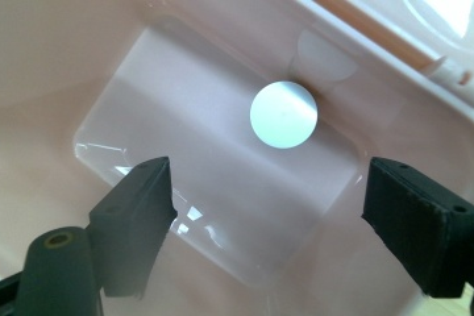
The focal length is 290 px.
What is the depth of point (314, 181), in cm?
22.4
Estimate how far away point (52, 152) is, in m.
0.22
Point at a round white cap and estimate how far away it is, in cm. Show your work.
Pixel: (283, 113)
Edges: (260, 91), (307, 138)
Apparent size = √((307 − 260)² + (138 − 91)²) = 66 px
Physical size ≈ 4.0 cm
Depth = focal length × physical size / apparent size = 290 × 4.0 / 66 = 17.6 cm
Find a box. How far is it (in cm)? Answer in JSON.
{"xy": [44, 65], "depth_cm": 17.6}
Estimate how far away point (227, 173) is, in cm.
22.9
